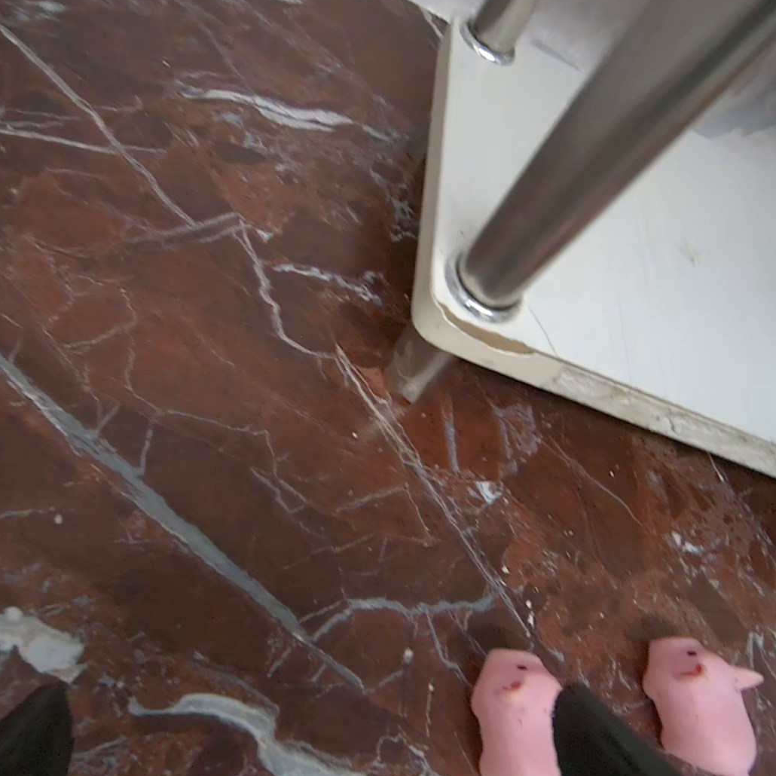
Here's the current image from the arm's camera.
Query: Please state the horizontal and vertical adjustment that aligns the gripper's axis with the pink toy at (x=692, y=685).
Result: Right 147 millimeters, then down 83 millimeters.
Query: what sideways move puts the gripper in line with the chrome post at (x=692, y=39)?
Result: Right 82 millimeters.
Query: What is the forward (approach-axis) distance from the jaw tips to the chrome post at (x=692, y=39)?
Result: 69 millimeters.
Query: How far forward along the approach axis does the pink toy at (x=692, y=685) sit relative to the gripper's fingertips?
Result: 70 millimeters.
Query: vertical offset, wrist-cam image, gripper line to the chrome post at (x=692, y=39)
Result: Up 108 millimeters.
